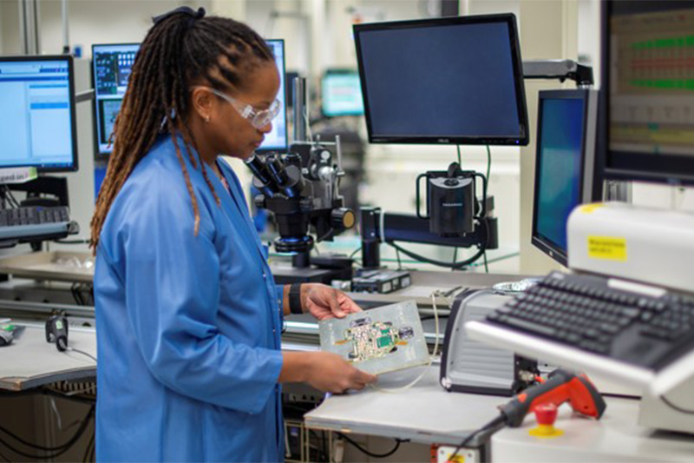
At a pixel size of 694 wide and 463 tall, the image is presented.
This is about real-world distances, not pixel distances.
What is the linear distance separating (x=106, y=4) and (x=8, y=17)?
1608 millimetres

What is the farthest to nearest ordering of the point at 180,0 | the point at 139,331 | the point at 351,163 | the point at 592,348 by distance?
the point at 351,163 → the point at 180,0 → the point at 139,331 → the point at 592,348

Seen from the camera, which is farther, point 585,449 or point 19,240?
point 19,240

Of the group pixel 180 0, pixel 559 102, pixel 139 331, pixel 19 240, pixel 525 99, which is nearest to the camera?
pixel 139 331

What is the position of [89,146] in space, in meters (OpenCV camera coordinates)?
(-0.96, -0.32, 3.49)

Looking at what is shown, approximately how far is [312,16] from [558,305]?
775cm

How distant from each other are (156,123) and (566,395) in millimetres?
869

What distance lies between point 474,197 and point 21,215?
4.52 ft

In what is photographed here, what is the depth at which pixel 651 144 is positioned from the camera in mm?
1396

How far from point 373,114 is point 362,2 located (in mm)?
6707

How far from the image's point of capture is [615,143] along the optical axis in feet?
4.80

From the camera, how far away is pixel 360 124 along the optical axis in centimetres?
878

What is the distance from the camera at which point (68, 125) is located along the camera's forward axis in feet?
9.66

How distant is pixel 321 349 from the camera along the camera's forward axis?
6.50 feet

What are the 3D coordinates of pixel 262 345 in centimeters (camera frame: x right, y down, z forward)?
(-16, 21, 174)

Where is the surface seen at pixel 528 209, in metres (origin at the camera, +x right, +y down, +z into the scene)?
(0.56, -0.07, 2.88)

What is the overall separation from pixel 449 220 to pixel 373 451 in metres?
0.74

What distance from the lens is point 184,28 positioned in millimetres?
1667

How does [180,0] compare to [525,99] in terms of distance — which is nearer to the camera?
[525,99]

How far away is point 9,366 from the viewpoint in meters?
2.19

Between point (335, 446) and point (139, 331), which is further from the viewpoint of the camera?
point (335, 446)

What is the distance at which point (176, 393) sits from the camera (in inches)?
65.5

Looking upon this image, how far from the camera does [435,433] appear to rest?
62.1 inches
